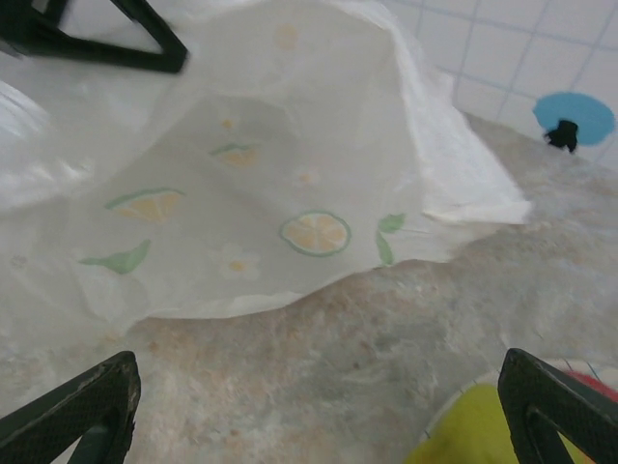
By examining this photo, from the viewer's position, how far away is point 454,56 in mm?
516

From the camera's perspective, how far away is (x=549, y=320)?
0.970ft

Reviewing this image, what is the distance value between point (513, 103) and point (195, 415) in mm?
510

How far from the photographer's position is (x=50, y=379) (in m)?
0.265

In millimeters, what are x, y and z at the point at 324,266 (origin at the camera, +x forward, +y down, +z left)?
(333, 30, -11)

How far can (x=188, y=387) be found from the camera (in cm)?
26.2

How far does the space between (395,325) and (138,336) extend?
19.8 cm

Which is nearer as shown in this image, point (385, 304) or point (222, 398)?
point (222, 398)

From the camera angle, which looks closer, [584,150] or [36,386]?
[36,386]

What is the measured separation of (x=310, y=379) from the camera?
265 mm

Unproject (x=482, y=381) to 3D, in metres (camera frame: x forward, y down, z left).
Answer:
(0.250, 0.099, -0.113)

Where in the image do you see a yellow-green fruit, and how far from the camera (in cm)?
(474, 440), 18.0 cm

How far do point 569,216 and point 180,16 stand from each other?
38.7cm

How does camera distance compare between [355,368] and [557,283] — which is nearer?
[355,368]

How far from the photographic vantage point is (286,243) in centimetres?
34.7

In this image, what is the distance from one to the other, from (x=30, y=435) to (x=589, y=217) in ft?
1.487

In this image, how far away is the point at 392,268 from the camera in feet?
1.090

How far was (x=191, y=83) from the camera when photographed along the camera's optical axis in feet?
0.796
